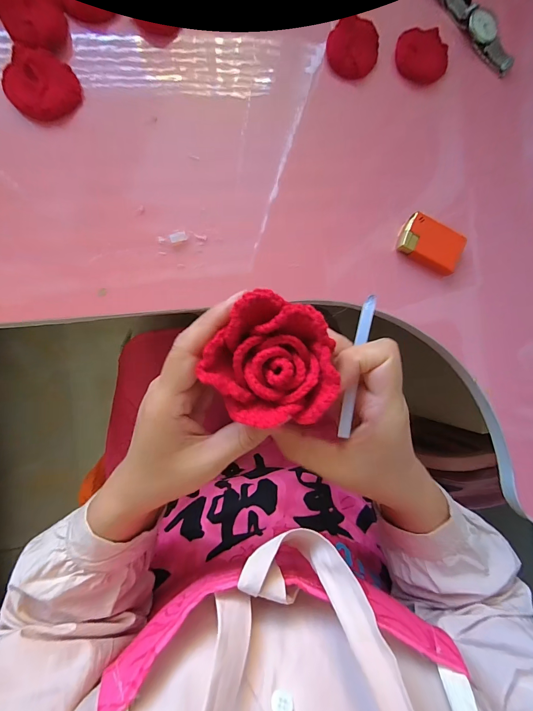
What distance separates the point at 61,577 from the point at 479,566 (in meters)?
0.33

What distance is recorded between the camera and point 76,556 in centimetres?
23.6

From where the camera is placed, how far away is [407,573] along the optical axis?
0.28 m

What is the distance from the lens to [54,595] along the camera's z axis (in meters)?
0.23

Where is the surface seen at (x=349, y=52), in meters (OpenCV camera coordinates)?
(0.075, -0.273, 0.291)

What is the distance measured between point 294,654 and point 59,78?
44.0 cm

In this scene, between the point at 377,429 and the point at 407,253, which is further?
the point at 407,253

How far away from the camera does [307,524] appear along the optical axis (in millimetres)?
367

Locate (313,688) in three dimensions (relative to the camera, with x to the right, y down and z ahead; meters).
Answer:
(0.025, 0.179, 0.173)

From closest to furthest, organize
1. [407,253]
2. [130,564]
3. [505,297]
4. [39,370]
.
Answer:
[130,564], [407,253], [505,297], [39,370]

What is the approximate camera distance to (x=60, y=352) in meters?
0.96

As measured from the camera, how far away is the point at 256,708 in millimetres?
168

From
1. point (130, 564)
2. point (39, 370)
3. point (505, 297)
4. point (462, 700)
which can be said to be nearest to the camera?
point (462, 700)

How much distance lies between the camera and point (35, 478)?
0.91m

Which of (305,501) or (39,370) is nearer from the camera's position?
(305,501)

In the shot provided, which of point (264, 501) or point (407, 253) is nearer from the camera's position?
point (407, 253)

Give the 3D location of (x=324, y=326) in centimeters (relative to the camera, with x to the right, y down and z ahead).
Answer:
(3.1, -1.6, 17.3)

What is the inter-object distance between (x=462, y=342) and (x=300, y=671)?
67.8cm

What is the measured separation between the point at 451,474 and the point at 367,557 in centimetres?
58.3

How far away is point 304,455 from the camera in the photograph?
209 millimetres

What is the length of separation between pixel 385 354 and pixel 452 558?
19.6cm

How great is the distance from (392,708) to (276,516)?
0.717 ft

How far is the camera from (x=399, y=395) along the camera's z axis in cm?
19.2
